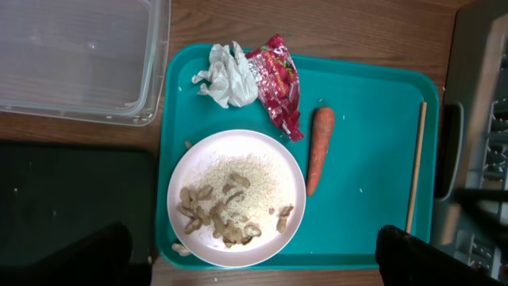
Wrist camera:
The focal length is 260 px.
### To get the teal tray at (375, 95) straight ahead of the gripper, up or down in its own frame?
Down.

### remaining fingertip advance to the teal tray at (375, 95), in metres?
About 0.321 m.

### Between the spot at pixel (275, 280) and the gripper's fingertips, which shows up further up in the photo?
The gripper's fingertips.

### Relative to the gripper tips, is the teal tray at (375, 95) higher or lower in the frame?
Higher.

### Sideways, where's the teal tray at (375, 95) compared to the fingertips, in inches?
7.3 in to the right.

